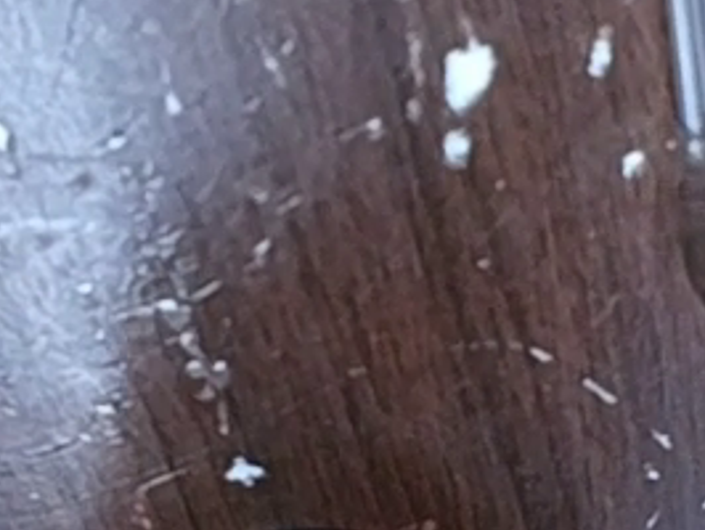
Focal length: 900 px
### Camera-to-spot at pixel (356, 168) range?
8cm

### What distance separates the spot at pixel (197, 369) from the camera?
8cm

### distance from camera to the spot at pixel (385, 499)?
9cm

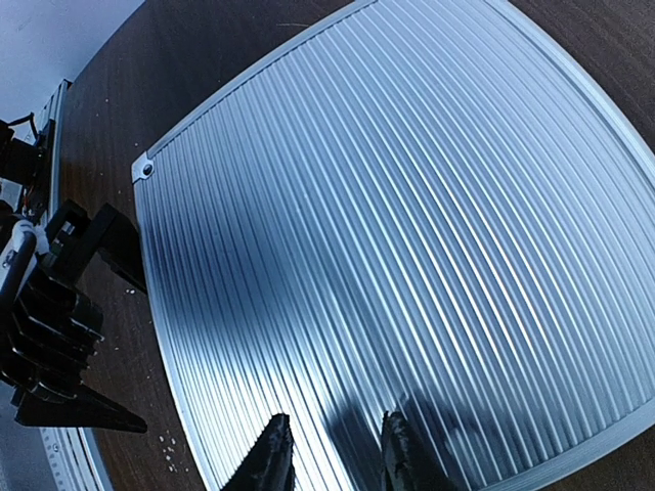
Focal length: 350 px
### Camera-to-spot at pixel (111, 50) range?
40cm

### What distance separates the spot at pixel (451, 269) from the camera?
10cm

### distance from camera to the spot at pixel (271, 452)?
7cm

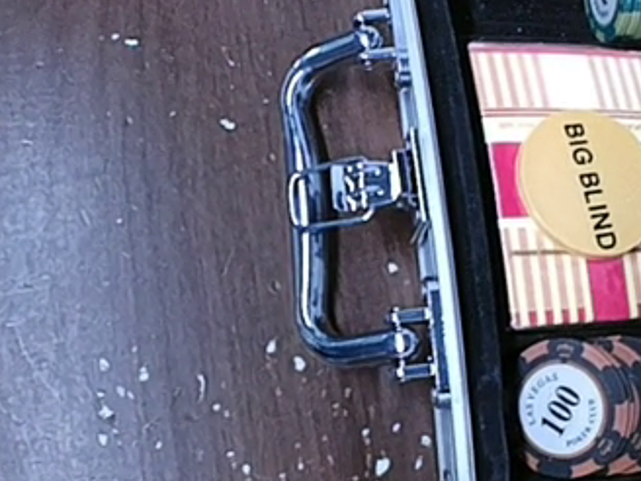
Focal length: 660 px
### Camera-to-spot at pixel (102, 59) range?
23cm

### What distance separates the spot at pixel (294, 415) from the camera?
20cm

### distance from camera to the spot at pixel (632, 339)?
17cm

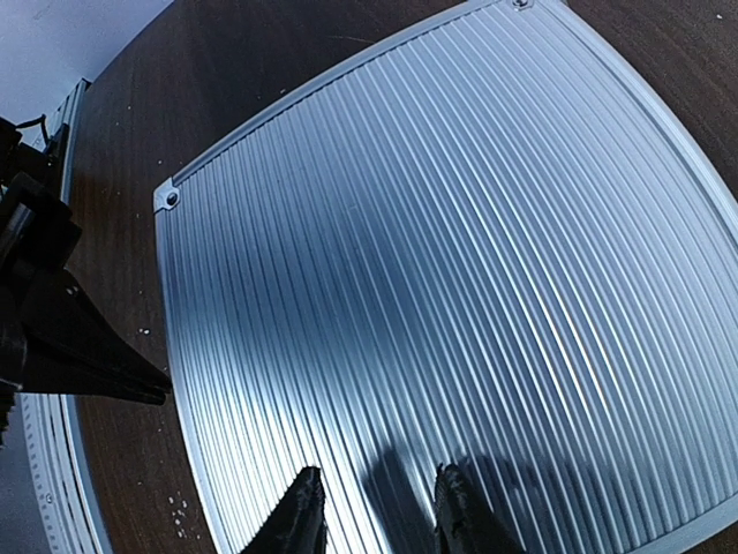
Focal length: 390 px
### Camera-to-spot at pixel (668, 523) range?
7cm

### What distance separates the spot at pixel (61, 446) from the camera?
26cm

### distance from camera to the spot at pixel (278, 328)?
12cm

